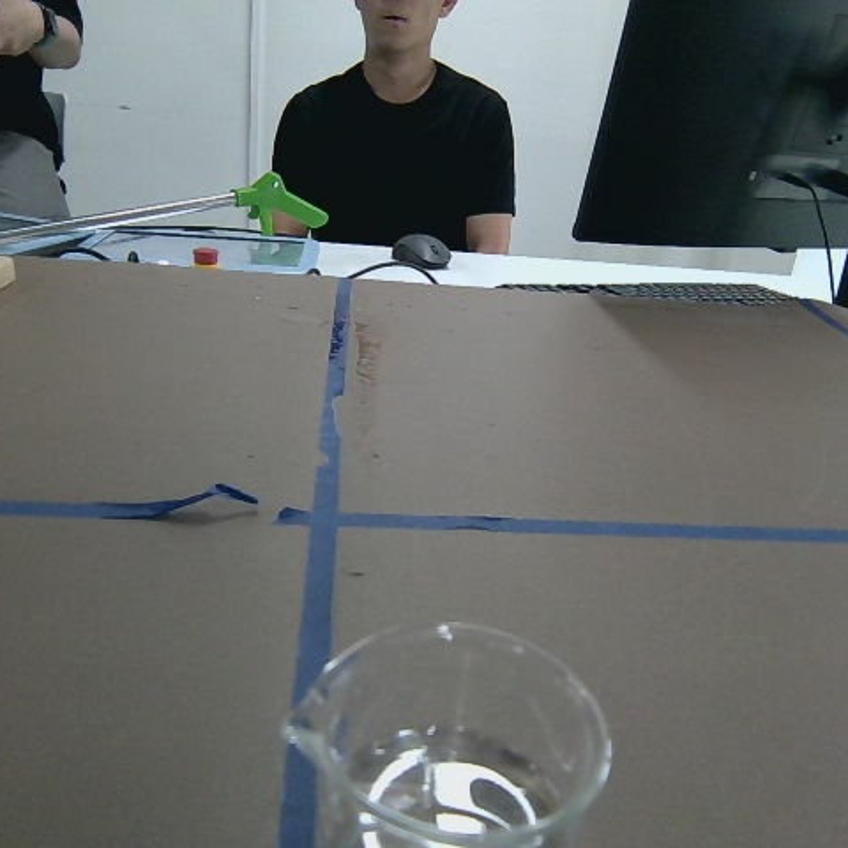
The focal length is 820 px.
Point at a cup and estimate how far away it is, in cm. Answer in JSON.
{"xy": [446, 734], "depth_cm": 21.5}
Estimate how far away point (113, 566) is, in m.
0.272
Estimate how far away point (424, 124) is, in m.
1.532
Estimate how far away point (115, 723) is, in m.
0.209
